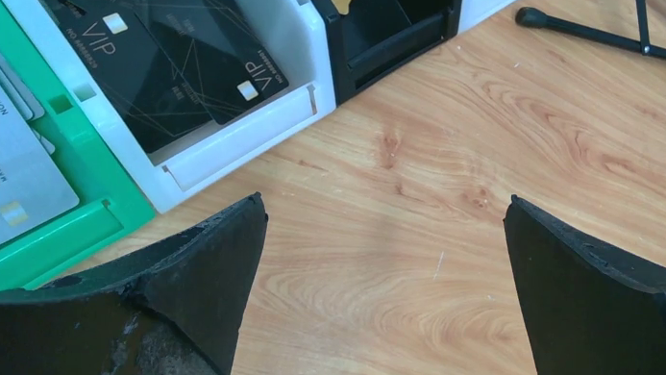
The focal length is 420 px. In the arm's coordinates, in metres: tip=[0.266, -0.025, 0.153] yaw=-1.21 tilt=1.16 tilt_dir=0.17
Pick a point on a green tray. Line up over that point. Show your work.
Green tray: at (20, 263)
Going straight down, the gripper lands at: (297, 227)
Error right in the image ~ -0.133 m
Error up in the image ~ -0.023 m
Image right, in the arm's axes = (cos(yaw), sin(yaw)) = (cos(-1.21), sin(-1.21)) = (0.353, -0.936)
Image up, in the arm's axes = (-sin(yaw), cos(yaw)) = (0.936, 0.353)
Move = error right * image right + error up * image up = -0.133 * (0.353, -0.936) + (-0.023) * (0.936, 0.353) = (-0.068, 0.116) m
Goal = tip + move = (0.266, -0.025) + (-0.068, 0.116) = (0.198, 0.091) m
Distance to move = sqrt((-0.068)**2 + 0.116**2) = 0.134 m
Already lined up (within 0.02 m)? 0.134 >= 0.02, so no
